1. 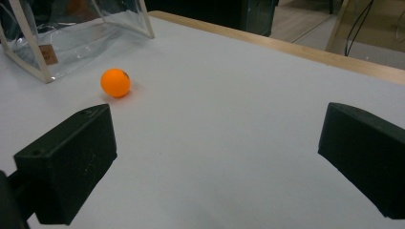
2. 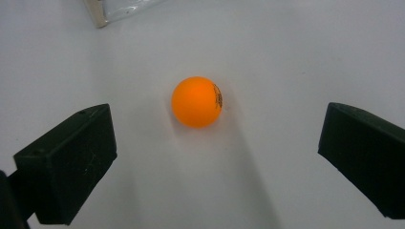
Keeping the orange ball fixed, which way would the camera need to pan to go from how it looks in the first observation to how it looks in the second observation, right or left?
left
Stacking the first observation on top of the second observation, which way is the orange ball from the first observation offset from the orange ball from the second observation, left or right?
left
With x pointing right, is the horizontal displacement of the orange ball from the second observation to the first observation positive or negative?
negative
